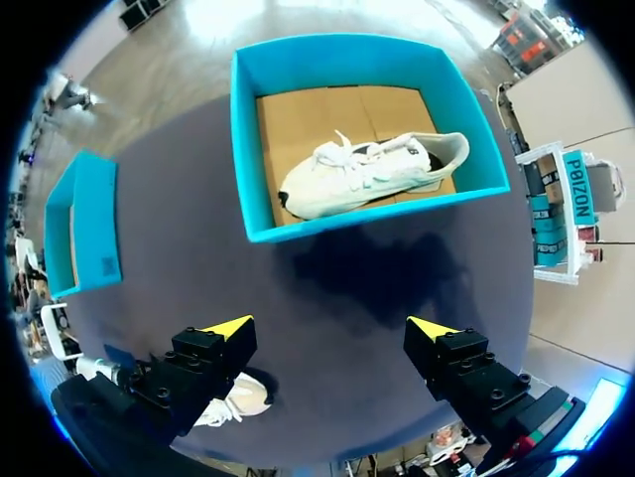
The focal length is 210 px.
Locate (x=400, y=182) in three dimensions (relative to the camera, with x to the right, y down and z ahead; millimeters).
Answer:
(89, -80, 252)

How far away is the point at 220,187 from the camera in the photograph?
322mm

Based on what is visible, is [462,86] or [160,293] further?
[160,293]

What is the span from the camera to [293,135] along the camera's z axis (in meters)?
0.329

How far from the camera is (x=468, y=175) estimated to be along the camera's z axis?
313 millimetres

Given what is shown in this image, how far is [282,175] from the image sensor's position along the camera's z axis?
1.080 ft

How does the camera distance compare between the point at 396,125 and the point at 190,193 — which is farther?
the point at 396,125

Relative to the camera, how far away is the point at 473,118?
0.247 metres

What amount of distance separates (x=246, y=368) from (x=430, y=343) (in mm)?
381

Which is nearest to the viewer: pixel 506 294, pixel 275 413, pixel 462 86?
pixel 462 86

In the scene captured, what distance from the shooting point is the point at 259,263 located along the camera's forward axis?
33.1 centimetres

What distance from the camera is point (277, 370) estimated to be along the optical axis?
336 mm

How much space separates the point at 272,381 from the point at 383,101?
0.601m

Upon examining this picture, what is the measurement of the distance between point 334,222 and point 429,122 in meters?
0.351

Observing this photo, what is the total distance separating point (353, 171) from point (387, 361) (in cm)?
34.9

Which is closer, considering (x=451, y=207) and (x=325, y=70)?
(x=325, y=70)

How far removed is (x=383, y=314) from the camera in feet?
1.162

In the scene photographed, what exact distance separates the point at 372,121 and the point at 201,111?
0.357m

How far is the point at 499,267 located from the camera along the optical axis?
1.259ft

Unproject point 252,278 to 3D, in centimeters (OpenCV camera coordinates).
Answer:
(-13.3, 5.8, 33.0)

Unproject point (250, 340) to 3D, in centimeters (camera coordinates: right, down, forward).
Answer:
(-4.3, 5.1, 9.7)

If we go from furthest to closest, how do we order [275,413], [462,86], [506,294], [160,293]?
[506,294] → [275,413] → [160,293] → [462,86]

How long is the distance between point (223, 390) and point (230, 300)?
0.300m
